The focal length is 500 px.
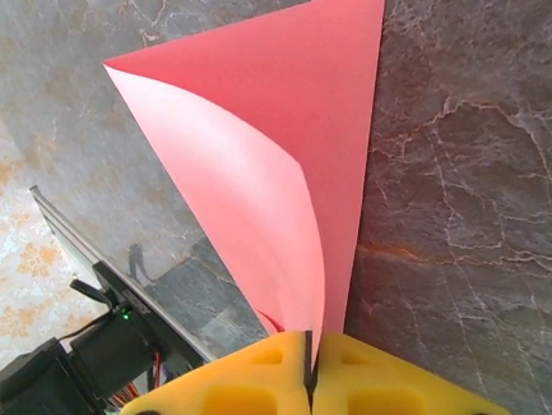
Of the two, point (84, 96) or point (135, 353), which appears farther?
point (135, 353)

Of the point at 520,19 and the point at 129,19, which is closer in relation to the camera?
the point at 520,19

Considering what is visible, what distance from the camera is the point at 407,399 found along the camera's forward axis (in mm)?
72

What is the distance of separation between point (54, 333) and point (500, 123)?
0.813 meters

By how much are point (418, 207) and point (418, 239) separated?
0.011 m

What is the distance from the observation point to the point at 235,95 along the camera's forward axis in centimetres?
12.0

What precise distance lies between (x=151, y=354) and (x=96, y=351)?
49mm

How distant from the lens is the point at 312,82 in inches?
4.55

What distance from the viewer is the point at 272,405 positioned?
72 millimetres

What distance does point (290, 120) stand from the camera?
0.118 m

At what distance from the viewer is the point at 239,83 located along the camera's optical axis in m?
0.119

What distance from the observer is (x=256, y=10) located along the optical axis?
0.436 ft

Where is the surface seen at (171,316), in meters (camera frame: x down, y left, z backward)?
(0.086, 0.083, -0.416)

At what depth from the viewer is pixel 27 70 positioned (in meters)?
0.371

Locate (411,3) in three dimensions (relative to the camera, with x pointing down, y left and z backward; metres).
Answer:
(-0.041, -0.027, -0.095)

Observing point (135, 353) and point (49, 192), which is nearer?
point (135, 353)

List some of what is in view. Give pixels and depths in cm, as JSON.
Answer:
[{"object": "grey marbled table", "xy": [539, 121], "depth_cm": 8.7}]
